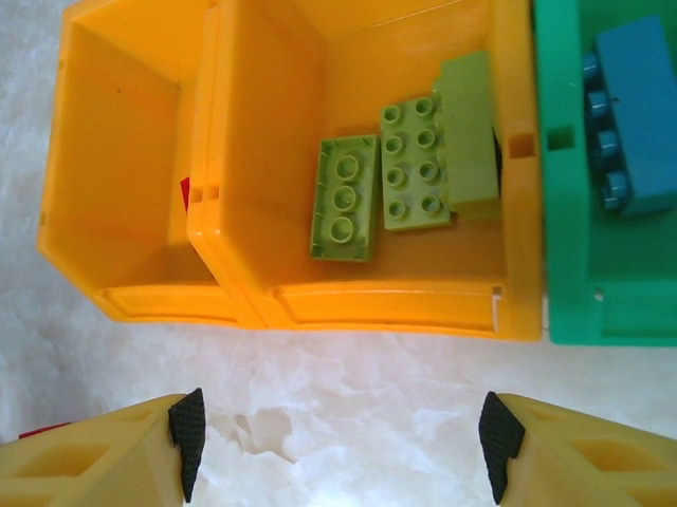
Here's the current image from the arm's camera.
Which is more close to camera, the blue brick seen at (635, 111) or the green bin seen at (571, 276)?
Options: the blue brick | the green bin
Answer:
the green bin
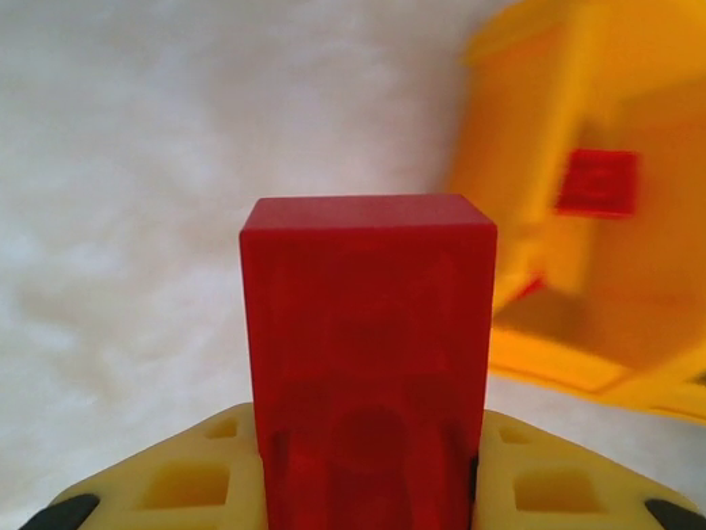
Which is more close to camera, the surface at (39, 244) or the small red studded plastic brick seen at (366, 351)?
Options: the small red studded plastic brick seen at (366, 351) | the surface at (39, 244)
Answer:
the small red studded plastic brick seen at (366, 351)
